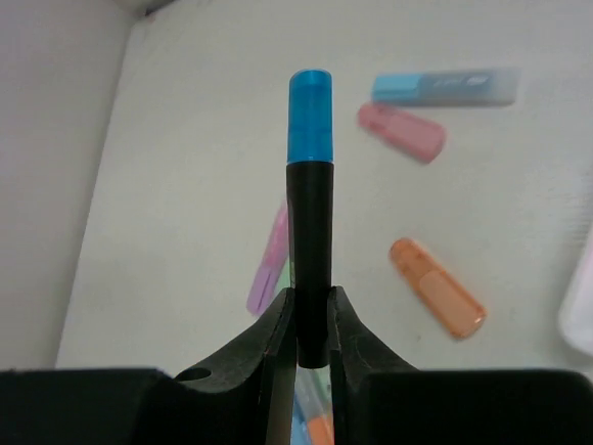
(1) As the camera sees it, on which side, right or left, is the pink highlighter at (419, 136) free to be touched without a sideways swipe also catching the blue cap at (310, 87)?
Solution: Right
(2) Suppose the picture is reflected across a vertical line. Would the pink highlighter at (419, 136) then sit to the right or left of the blue cap at (310, 87)?
Solution: Left
(3) Suppose a cable pulls the blue cap at (310, 87) and the pink highlighter at (419, 136) toward the lens at the same speed. Does the pink highlighter at (419, 136) arrive first?
Solution: No
(4) When a scanner sweeps this picture from top to bottom, does it reach the orange highlighter at (451, 303) earlier than the pink highlighter at (419, 136)?
Solution: No
(5) Pulled directly away from the camera, would the orange highlighter at (451, 303) lead the way ahead of the blue cap at (310, 87)?
Solution: Yes
